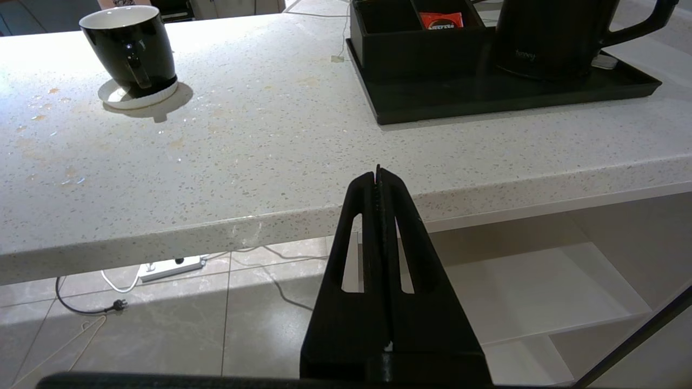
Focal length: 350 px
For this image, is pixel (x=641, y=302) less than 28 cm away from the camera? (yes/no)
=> no
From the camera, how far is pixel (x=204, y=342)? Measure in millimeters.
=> Close to 1122 mm.
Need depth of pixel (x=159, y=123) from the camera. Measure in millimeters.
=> I'd estimate 422 mm.
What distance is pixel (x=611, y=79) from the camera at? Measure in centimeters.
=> Somewhere near 43.0 cm.
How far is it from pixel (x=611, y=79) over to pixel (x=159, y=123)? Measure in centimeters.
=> I get 56.9 cm.
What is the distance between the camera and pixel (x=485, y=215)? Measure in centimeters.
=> Estimated at 34.3 cm.
